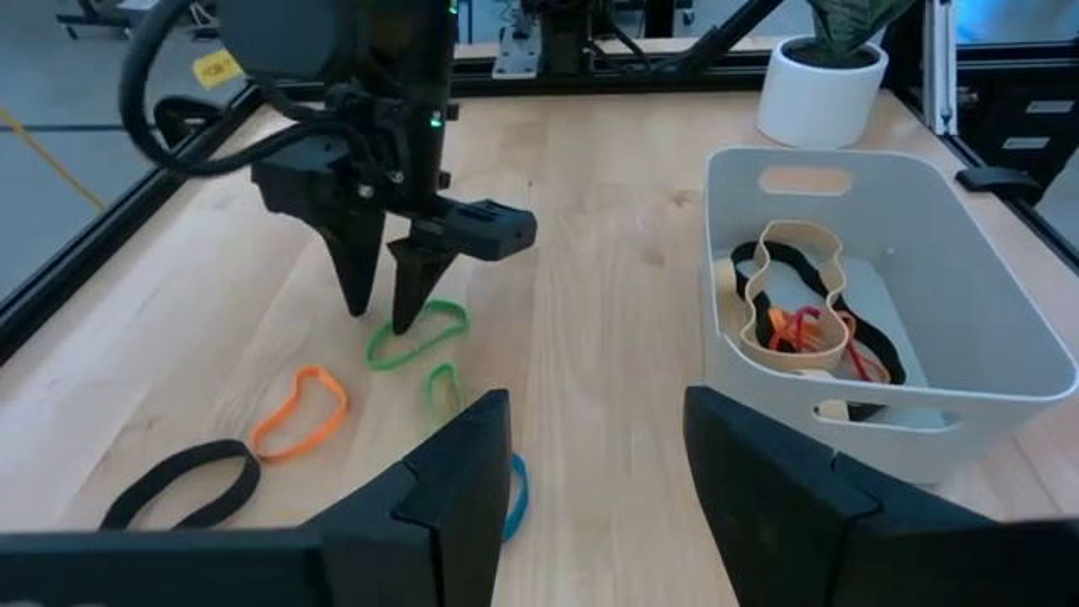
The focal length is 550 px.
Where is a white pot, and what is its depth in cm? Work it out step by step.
Position in the image: (818, 100)
Opposite edges: (766, 81), (871, 103)
Apparent span = √((871 − 766)² + (103 − 81)²) = 107 px
Physical span ≈ 9.3 cm
Depth = focal length × physical span ÷ apparent span = 550 × 9.3 ÷ 107 = 47.8 cm
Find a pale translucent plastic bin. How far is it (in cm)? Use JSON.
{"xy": [934, 289], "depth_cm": 31.1}
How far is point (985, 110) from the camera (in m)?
0.594
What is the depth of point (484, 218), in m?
0.293
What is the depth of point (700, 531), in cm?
25.4
